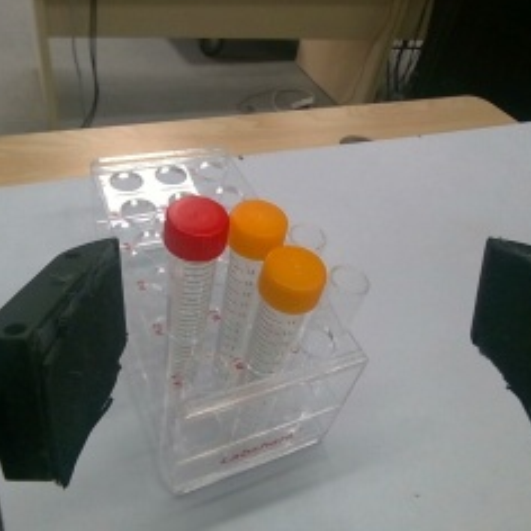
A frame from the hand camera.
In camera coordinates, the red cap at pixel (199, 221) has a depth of 15.5 cm.
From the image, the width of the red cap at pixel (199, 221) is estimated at 2.0 cm.
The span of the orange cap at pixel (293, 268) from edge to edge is 2.0 cm.
